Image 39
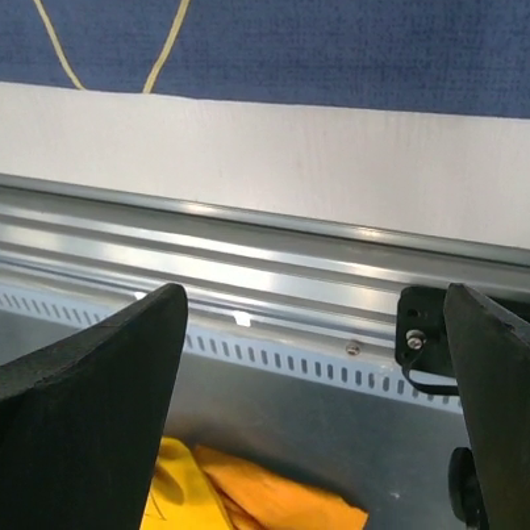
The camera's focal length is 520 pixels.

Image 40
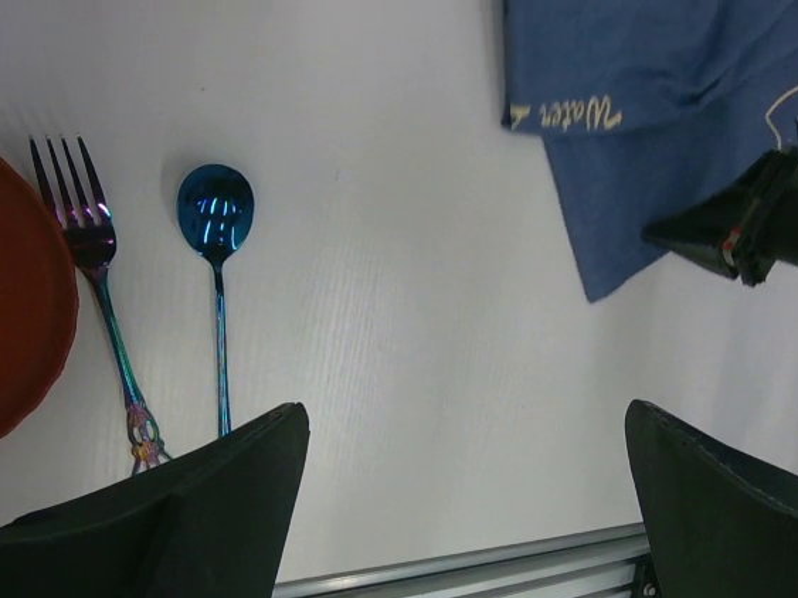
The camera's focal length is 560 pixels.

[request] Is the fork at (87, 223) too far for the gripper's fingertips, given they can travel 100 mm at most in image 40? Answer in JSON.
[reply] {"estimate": true}
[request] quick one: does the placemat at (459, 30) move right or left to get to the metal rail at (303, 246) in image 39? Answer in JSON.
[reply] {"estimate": "left"}
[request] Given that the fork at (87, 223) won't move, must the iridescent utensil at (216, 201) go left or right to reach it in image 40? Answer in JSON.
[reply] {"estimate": "left"}
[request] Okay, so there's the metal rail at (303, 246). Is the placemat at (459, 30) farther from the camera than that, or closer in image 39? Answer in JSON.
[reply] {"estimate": "closer"}
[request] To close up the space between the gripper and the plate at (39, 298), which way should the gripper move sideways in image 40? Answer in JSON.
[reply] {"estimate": "left"}
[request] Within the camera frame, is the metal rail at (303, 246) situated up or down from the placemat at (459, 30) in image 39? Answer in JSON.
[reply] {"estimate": "down"}
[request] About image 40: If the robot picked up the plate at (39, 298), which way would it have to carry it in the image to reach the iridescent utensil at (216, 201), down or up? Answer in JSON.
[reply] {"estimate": "up"}
